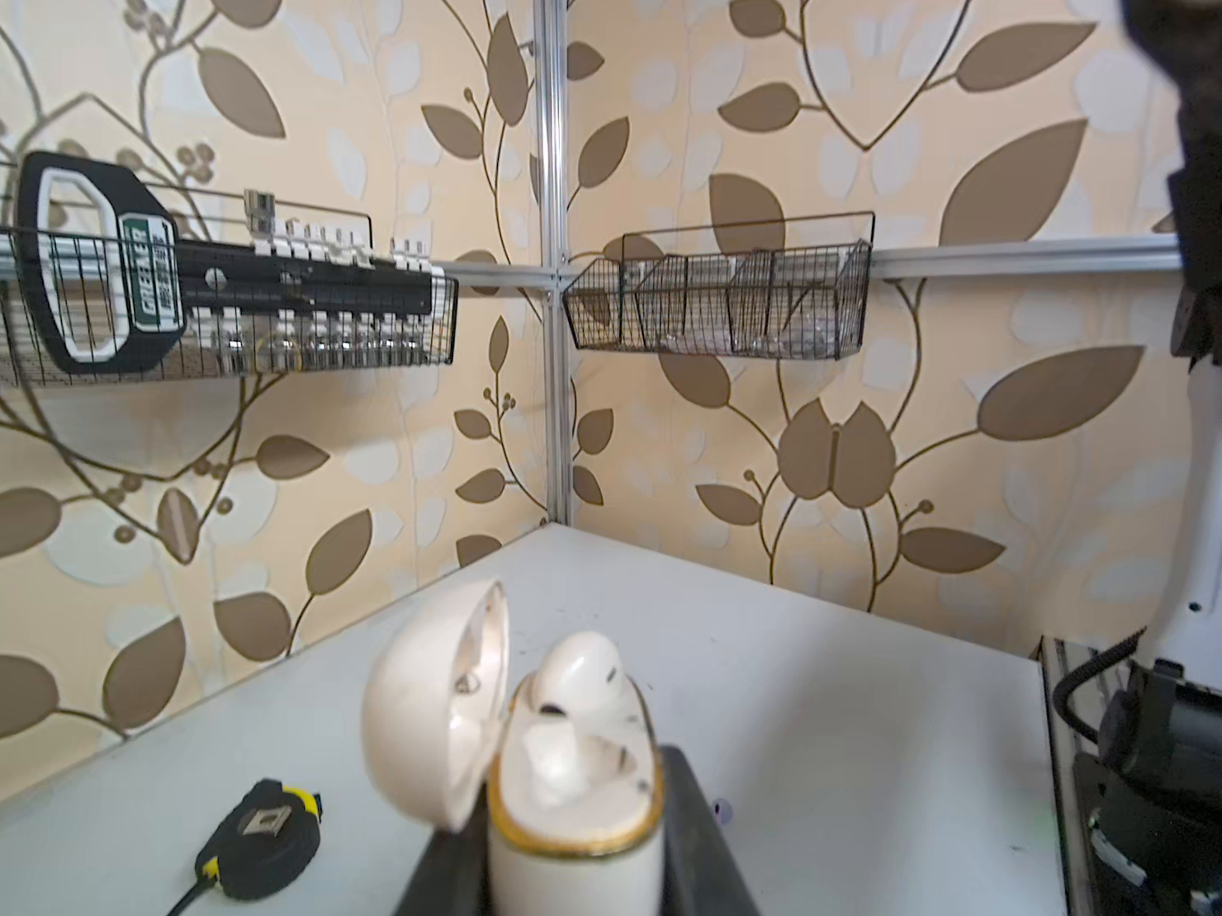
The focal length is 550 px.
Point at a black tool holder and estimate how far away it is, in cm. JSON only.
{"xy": [763, 301], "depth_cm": 70.7}
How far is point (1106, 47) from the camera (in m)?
0.531
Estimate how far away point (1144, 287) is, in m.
0.548
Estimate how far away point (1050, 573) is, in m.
0.641
